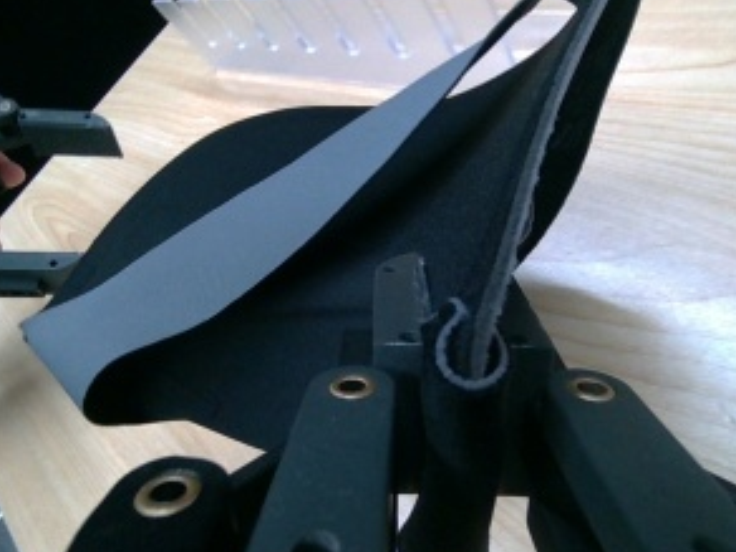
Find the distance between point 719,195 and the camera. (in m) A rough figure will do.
Maybe 0.20m.
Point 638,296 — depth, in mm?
The depth is 192mm.
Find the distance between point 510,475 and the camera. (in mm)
That's 80mm.
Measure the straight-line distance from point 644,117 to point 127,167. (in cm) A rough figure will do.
approx 38cm
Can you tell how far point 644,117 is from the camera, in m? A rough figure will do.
Approximately 0.23m.
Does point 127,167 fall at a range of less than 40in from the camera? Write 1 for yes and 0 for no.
1
